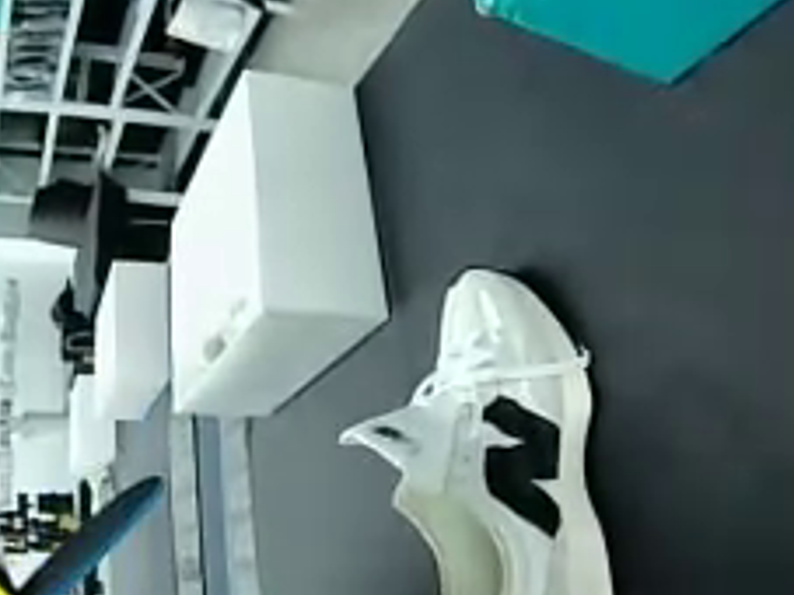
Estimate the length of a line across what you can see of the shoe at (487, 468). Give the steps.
True span ≈ 13.9 cm
Endpoints: (397, 506), (584, 429)
Apparent span = sqrt((584 - 397)^2 + (506 - 429)^2) = 202 px
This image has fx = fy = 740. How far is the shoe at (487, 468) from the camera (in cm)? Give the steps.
Distance = focal length * true span / apparent span = 740 * 13.9 / 202 = 50.9 cm
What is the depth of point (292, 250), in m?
0.730
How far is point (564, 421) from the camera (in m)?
0.483
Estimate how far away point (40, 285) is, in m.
4.952
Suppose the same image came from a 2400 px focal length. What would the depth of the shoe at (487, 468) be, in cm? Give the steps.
Distance = focal length * true span / apparent span = 2400 * 13.9 / 202 = 165.1 cm
